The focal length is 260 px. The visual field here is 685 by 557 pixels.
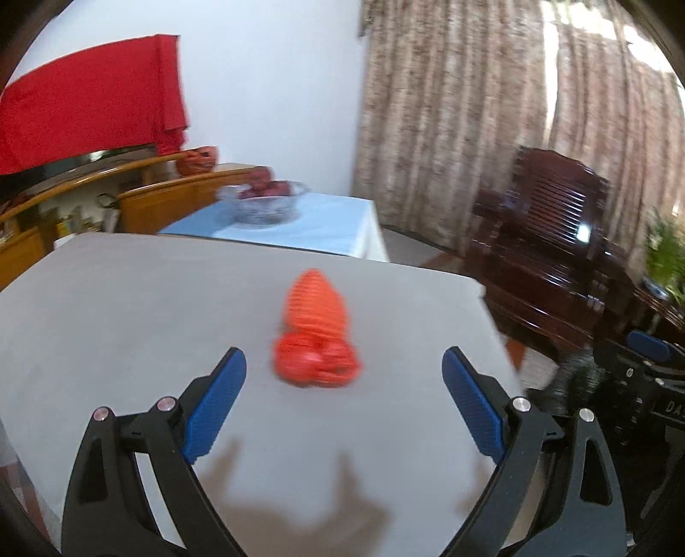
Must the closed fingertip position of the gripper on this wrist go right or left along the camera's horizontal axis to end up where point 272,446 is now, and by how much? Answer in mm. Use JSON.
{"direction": "left", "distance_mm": 64}

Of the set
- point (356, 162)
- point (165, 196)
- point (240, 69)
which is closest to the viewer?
point (165, 196)

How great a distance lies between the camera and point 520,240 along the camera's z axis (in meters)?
1.425

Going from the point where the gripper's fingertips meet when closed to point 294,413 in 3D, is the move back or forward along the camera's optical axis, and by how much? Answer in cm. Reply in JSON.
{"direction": "forward", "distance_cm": 9.7}

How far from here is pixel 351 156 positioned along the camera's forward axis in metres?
2.438

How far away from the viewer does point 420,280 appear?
47.8cm

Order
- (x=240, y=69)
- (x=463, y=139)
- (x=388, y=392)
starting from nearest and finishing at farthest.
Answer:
(x=388, y=392) < (x=240, y=69) < (x=463, y=139)

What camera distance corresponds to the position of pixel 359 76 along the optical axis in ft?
6.651

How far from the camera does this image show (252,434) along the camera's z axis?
200 mm

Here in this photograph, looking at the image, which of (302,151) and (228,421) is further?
(302,151)

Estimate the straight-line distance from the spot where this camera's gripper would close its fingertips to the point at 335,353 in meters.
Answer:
0.135

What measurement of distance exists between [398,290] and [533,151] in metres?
1.648

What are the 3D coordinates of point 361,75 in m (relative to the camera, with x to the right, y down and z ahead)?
(0.160, -2.049, 2.034)

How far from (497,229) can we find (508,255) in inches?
5.47

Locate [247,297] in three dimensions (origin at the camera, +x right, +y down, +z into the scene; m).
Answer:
(-0.149, 0.025, 0.384)

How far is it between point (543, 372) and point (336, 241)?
1.083 meters

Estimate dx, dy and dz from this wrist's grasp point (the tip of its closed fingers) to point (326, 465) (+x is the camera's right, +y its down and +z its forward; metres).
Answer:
(-0.016, 0.120, 0.053)

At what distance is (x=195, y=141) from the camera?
4.307 feet

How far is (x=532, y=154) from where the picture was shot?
125.6 cm

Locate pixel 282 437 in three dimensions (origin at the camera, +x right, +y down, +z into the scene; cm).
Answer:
(-5.6, 13.9, 20.2)

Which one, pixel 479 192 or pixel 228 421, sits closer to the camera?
pixel 228 421

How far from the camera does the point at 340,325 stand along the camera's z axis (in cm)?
29.6

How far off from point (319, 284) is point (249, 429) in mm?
185

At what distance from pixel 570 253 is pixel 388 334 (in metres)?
1.595

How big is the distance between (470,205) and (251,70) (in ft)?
6.275

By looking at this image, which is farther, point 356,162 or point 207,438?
point 356,162

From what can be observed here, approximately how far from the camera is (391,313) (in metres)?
0.383
